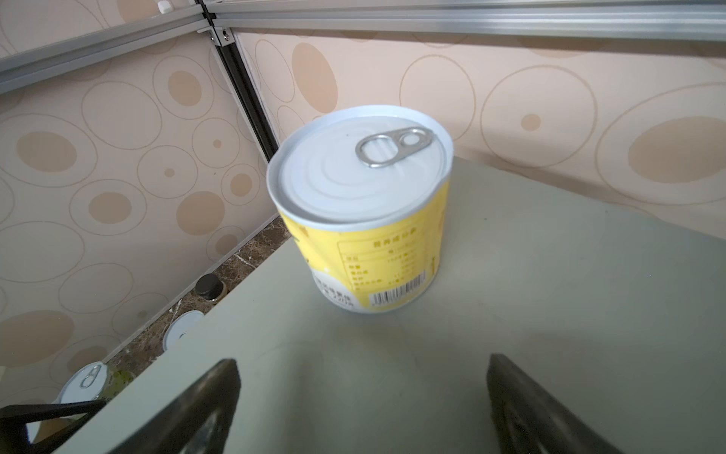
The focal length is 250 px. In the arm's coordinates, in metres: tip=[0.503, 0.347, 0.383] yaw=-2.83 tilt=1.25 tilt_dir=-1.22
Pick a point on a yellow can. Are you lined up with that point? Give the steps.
Yellow can: at (359, 172)
Where the gripper would land, going straight down: (365, 384)
Gap right in the picture ≈ 0.005 m (as if seen from straight overhead; perspective puts the point's pixel left of the landing spot)
Gap up in the picture ≈ 0.055 m
Picture right, in the arm's axes = (cos(yaw), sin(yaw)) = (cos(-2.83), sin(-2.83)) = (-0.952, -0.307)
Picture up, in the arm's axes = (-sin(yaw), cos(yaw)) = (0.307, -0.952)
Move = gap right × picture right + gap up × picture up = 0.005 × (-0.952, -0.307) + 0.055 × (0.307, -0.952) = (0.012, -0.054) m
Goal = tip + move = (0.503, 0.347) + (0.012, -0.054) = (0.515, 0.293) m
Distance to move = √(0.012² + (-0.054)²) = 0.055 m
Lined up (within 0.02 m)? 0.055 ≥ 0.02, so no
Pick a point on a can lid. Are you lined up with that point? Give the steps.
Can lid: at (334, 193)
Where the gripper would land, going straight down: (365, 384)
Gap right in the picture ≈ -0.004 m
Gap up in the picture ≈ 0.045 m
Picture right, in the arm's axes = (cos(yaw), sin(yaw)) = (cos(-2.83), sin(-2.83)) = (-0.952, -0.307)
Picture up, in the arm's axes = (-sin(yaw), cos(yaw)) = (0.307, -0.952)
Move = gap right × picture right + gap up × picture up = -0.004 × (-0.952, -0.307) + 0.045 × (0.307, -0.952) = (0.018, -0.042) m
Goal = tip + move = (0.503, 0.347) + (0.018, -0.042) = (0.521, 0.305) m
Distance to move = √(0.018² + (-0.042)²) = 0.046 m
Lined up (within 0.02 m)? 0.046 ≥ 0.02, so no
